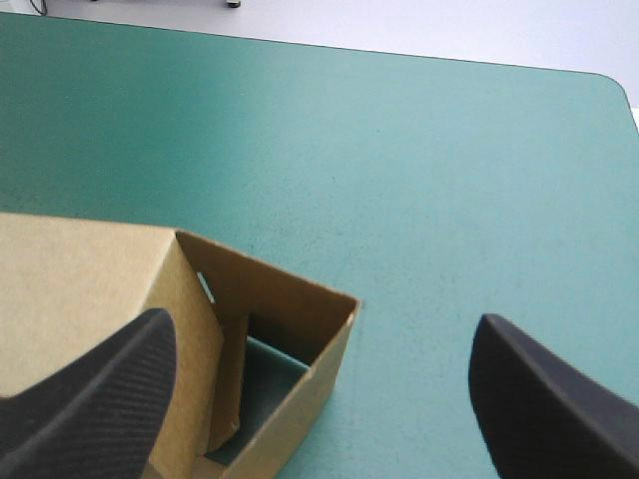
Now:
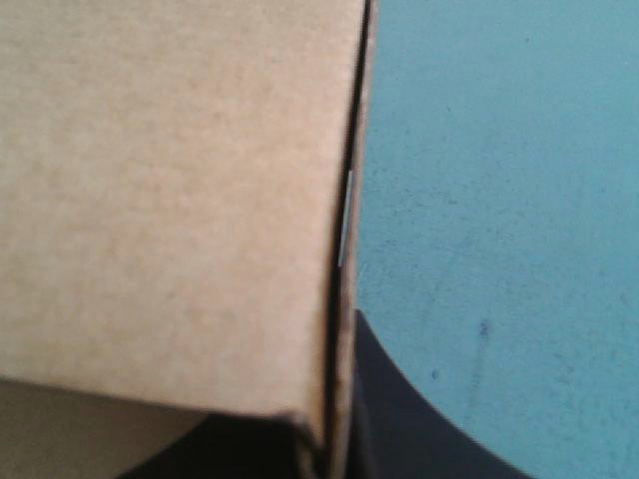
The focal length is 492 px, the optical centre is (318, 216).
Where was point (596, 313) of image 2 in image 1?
[427, 287]
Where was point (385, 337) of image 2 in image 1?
hidden
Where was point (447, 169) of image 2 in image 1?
[335, 214]
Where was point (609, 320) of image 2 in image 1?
[434, 290]
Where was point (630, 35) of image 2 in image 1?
[440, 121]
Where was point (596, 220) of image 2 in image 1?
[424, 234]
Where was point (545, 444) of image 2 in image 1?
[402, 362]
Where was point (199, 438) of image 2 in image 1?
on the gripper
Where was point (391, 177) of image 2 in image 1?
[301, 223]
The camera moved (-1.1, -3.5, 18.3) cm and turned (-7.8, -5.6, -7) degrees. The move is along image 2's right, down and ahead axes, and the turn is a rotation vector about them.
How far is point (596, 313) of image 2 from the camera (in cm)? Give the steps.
Same point in image 1: (427, 287)
Lens distortion: small
Corrected for the turn = (427, 287) rotated by (7.8, 5.6, 7) degrees = (471, 236)
Disparity in x = 471 - 596 = -125 px
Pixels from centre = 471 - 318 = 153 px
Depth = (focal length * move right - pixels from centre * move ahead) / disparity = (492 * (-1.1) - 153 * 18.3) / (-125) = (-541.2 - 2799.9) / (-125) = -3341.1 / (-125) = 26.7 cm
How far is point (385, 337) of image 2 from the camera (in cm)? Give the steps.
Same point in image 1: hidden, so can't triangulate
Depth by eye ~ 26.5 cm
